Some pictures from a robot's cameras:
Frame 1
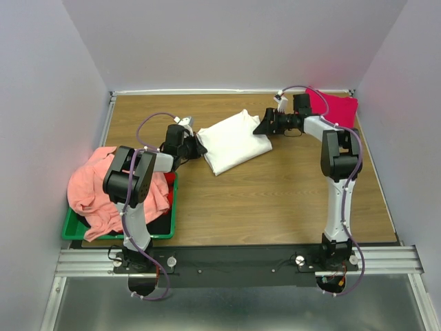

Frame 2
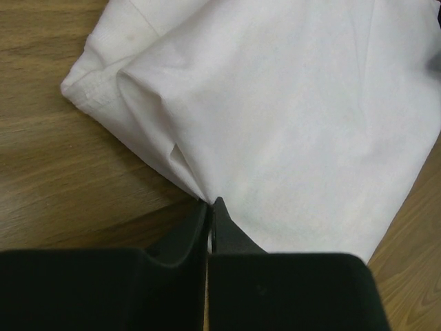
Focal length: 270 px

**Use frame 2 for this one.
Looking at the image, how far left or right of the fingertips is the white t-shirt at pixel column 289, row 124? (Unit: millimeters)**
49 millimeters to the right.

